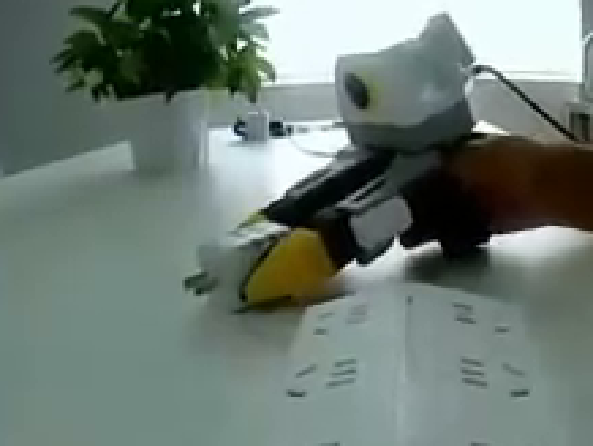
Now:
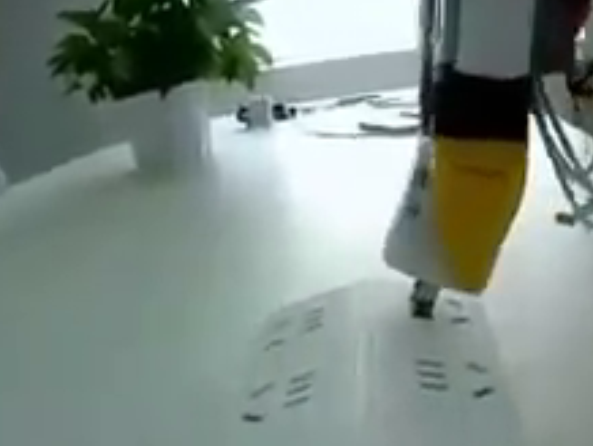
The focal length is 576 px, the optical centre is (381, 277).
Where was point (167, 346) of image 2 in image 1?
[165, 337]
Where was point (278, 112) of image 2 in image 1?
[276, 129]
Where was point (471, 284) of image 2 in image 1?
moved
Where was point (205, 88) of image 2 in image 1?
[207, 97]
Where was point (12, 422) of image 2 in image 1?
[7, 396]
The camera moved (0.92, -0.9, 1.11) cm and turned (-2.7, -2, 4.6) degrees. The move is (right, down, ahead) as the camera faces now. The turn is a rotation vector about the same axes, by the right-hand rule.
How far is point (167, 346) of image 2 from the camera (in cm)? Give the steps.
Match in image 1: (165, 337)
Lens distortion: too large to triangulate
Estimated depth ≈ 27.3 cm
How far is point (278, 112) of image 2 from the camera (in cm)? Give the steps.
Match in image 1: (276, 129)
Lens distortion: too large to triangulate
Estimated depth ≈ 129.8 cm
